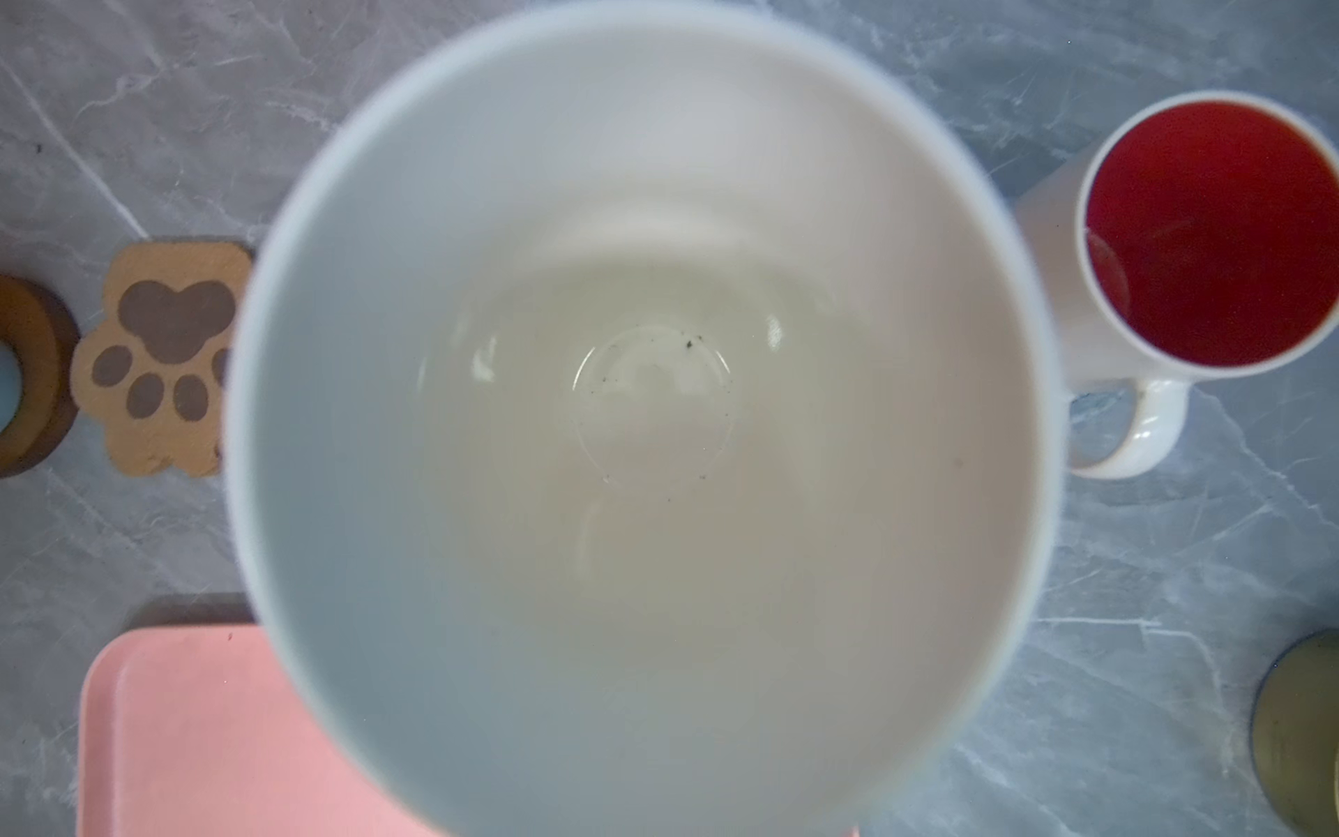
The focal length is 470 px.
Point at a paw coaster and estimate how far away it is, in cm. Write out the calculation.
Position in the image: (162, 363)
Edges: (137, 476), (172, 241)
Apparent size = sqrt((172 - 137)**2 + (476 - 241)**2) = 238 px
Actual size ~ 12.2 cm
Distance = focal length * actual size / apparent size = 470 * 12.2 / 238 = 24.1 cm
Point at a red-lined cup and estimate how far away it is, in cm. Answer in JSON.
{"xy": [1211, 232], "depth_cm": 17.4}
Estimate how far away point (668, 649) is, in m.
0.096
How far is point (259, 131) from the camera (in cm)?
26.7
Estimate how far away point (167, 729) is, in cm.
24.5
